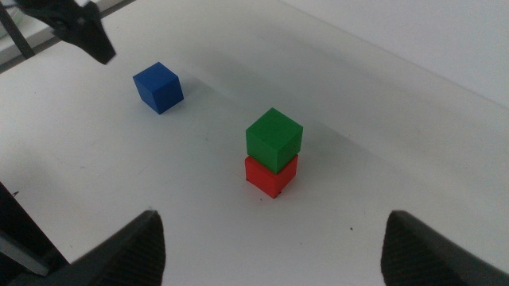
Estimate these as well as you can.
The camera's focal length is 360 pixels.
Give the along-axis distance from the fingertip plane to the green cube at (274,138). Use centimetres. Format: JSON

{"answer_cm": 28.3}

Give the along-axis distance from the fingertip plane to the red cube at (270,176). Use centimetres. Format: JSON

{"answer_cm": 30.0}

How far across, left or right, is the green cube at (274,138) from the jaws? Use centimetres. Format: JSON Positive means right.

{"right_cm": 1.7}

